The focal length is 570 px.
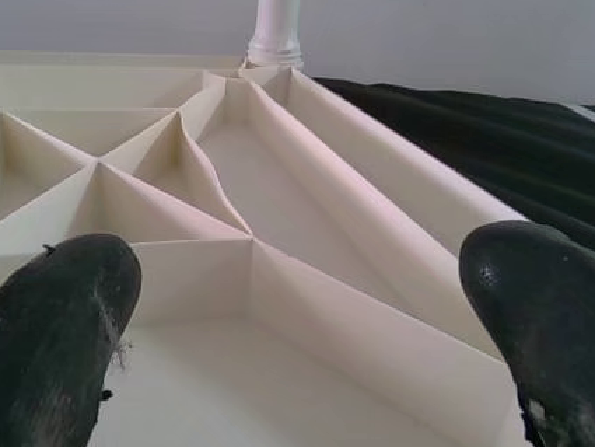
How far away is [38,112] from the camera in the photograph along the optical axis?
1.024ft

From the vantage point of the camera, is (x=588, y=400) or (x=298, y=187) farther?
(x=298, y=187)

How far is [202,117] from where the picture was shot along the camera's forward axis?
39.0 cm

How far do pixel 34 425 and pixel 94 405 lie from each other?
0.018m

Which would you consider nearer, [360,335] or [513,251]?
[513,251]

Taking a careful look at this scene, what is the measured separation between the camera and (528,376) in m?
0.083

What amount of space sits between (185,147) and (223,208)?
8.4cm

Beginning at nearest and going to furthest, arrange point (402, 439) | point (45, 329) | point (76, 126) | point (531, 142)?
1. point (45, 329)
2. point (402, 439)
3. point (76, 126)
4. point (531, 142)

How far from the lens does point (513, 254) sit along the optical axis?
87mm

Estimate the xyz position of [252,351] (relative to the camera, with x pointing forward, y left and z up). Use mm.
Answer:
(207, 17, -46)

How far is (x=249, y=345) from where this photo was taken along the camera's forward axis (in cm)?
20.9

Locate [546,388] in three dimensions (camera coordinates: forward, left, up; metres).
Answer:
(0.079, -0.033, -0.022)

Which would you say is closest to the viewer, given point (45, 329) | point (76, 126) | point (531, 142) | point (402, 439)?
point (45, 329)

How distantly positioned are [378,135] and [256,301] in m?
0.185

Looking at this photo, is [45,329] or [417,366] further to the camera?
[417,366]

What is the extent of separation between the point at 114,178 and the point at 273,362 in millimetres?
112

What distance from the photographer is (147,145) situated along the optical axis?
30.5 cm

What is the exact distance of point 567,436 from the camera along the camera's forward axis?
0.250 feet

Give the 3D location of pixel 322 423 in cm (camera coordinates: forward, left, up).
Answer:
(18.1, -0.7, -6.2)

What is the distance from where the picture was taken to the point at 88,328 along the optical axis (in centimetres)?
7.6

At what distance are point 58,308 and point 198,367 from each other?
13.2cm

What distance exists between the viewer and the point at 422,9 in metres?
0.592

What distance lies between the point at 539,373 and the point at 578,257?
17 millimetres
